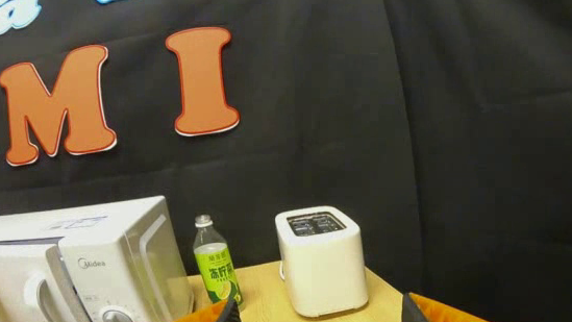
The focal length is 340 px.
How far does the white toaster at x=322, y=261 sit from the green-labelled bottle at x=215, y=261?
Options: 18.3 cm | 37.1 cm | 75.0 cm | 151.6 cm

18.3 cm

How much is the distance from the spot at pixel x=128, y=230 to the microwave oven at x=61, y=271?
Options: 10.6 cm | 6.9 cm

10.6 cm

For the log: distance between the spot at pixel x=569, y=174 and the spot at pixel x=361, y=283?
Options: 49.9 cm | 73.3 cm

49.9 cm

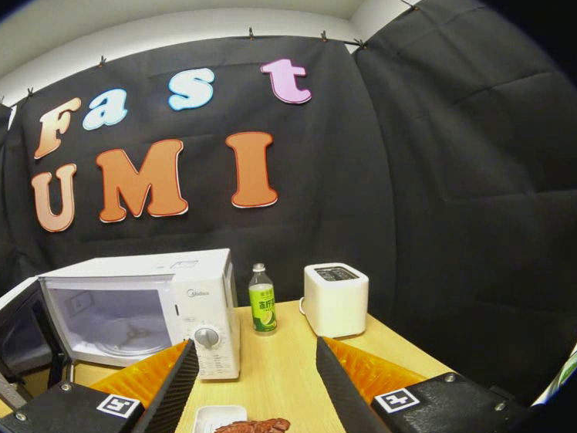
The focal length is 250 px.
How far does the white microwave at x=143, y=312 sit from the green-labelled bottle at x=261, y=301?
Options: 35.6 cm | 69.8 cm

35.6 cm

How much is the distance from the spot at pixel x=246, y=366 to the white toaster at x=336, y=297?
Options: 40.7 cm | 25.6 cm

25.6 cm

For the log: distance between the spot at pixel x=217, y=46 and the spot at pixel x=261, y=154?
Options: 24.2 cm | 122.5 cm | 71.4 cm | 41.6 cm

71.4 cm

